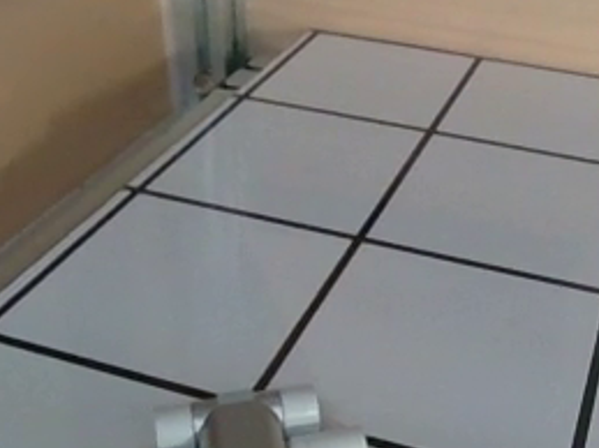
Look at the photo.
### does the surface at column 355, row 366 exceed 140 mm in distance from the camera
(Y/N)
Y

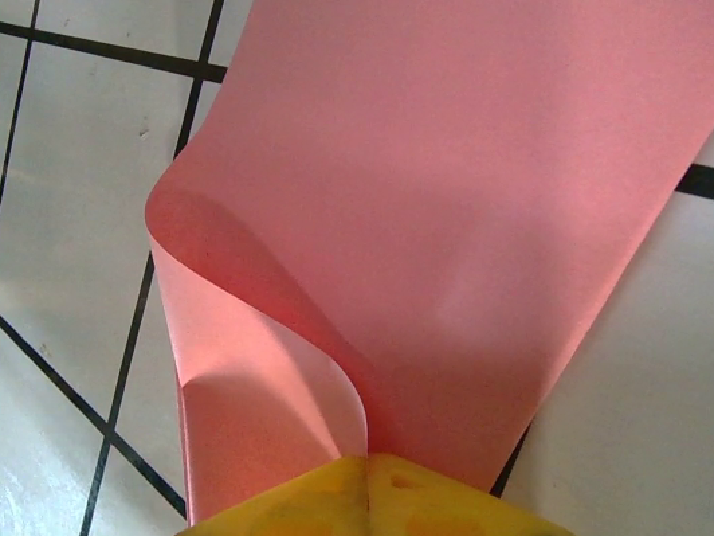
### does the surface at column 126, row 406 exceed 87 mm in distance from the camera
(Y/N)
Y

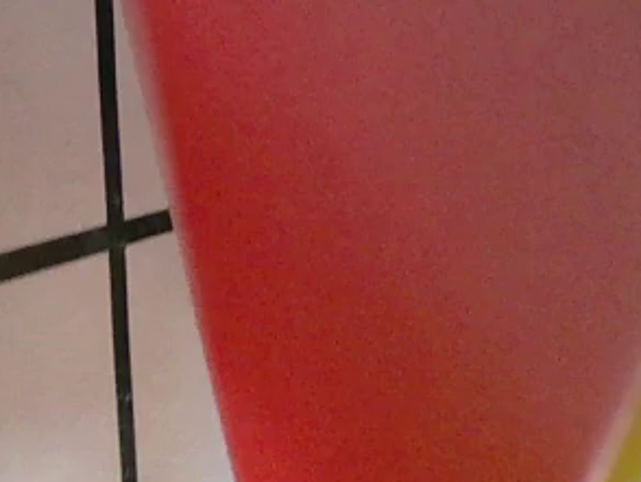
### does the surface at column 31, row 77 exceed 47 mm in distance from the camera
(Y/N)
Y

